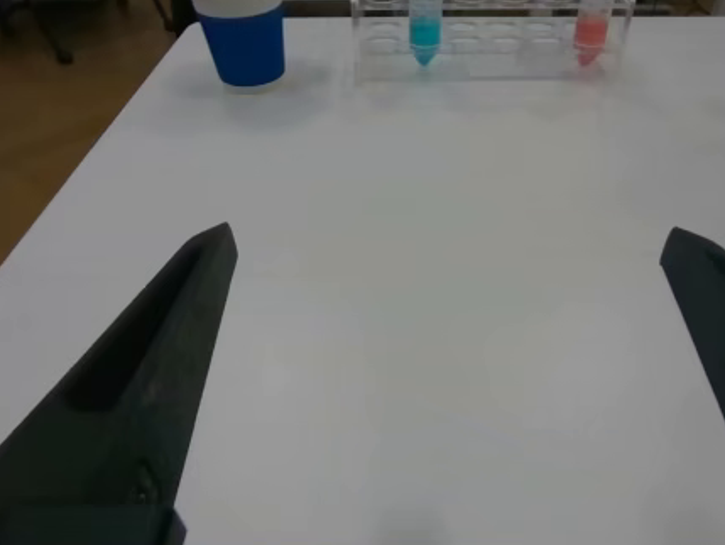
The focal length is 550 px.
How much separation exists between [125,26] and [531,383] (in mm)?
2929

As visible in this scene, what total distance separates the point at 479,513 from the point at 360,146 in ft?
0.919

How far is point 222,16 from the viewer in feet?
1.425

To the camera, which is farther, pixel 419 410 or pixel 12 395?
pixel 12 395

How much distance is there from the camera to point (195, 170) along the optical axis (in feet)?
1.324

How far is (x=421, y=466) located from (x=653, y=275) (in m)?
0.180

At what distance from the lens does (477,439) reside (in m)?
0.241

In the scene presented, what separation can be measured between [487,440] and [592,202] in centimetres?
19.4

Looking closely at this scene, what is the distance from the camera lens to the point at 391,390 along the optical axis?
26.2cm

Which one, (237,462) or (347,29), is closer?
(237,462)

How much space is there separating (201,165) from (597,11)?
1.143 ft

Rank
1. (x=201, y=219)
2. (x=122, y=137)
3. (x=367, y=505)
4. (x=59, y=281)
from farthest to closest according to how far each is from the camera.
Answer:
1. (x=122, y=137)
2. (x=201, y=219)
3. (x=59, y=281)
4. (x=367, y=505)

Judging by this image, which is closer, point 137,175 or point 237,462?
point 237,462

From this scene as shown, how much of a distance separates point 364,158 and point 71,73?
232.7cm

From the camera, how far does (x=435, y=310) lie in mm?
296

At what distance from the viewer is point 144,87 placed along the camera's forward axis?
0.500m

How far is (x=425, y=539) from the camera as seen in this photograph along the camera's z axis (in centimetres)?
21.3

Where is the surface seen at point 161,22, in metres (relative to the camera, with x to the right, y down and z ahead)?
(-0.958, -1.197, 2.674)

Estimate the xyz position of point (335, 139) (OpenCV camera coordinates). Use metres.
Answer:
(-0.020, -0.103, 0.425)

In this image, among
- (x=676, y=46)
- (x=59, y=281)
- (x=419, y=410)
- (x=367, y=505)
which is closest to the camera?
(x=367, y=505)

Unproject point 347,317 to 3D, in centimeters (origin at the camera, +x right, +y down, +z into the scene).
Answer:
(-0.7, 2.4, 29.5)

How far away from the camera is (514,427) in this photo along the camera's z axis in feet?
0.799

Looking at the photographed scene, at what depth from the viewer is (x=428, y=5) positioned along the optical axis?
1.488 feet
